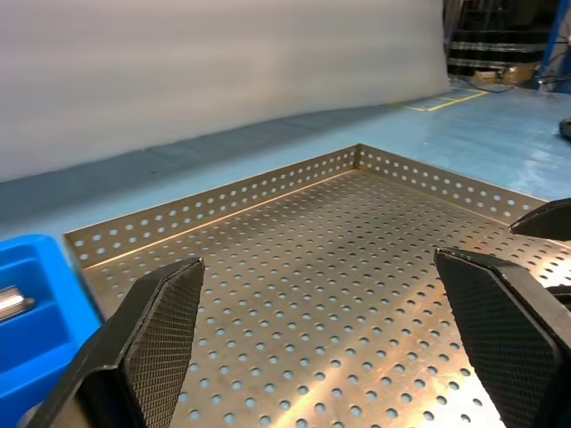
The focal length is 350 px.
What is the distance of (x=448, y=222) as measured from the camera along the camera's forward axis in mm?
392

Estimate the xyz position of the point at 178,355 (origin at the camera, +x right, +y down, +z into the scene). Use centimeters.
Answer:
(-2.5, 3.3, 8.3)

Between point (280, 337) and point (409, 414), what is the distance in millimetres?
97

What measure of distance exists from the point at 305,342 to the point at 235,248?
0.446 feet

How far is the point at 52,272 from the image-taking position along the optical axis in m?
0.225

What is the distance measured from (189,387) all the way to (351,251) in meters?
0.195

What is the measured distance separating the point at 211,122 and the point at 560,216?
1.815ft

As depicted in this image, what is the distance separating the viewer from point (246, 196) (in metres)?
0.416

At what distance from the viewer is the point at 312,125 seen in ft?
2.360

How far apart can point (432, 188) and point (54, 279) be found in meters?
0.405

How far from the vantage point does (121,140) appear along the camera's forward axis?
0.562m

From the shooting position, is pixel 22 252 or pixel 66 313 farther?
pixel 22 252

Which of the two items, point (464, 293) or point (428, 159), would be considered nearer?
point (464, 293)

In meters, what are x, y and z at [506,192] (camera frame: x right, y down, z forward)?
(0.240, -0.026, 0.372)

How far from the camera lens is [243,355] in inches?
9.63

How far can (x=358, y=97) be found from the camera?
0.844 metres

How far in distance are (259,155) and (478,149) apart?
0.379 meters

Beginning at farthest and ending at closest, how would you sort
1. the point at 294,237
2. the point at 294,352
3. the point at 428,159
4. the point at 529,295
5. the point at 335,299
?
the point at 428,159 → the point at 294,237 → the point at 335,299 → the point at 294,352 → the point at 529,295

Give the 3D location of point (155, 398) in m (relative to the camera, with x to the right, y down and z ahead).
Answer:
(-0.026, 0.036, 0.069)

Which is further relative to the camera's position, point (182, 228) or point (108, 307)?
point (182, 228)

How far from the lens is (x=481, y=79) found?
46.12 inches

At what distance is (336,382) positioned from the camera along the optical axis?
223mm

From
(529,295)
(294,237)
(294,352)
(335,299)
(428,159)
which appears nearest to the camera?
(529,295)
